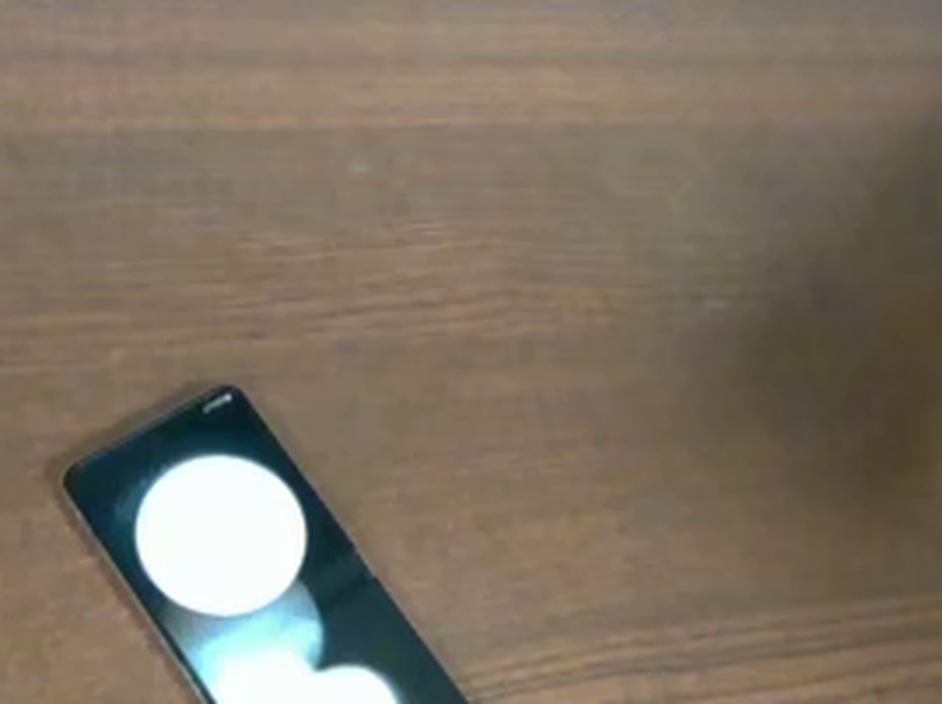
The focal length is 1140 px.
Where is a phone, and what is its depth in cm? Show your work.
Location: (334, 702)
Endpoints: (197, 689), (369, 569)
Size in pixels = sqrt((369 - 197)^2 + (689 - 569)^2) = 210 px
Actual size ≈ 7.0 cm
Distance from the camera = focal length * actual size / size in pixels = 1140 * 7.0 / 210 = 38.0 cm
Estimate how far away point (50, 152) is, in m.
0.442
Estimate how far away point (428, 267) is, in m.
0.465
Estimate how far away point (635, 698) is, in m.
0.405
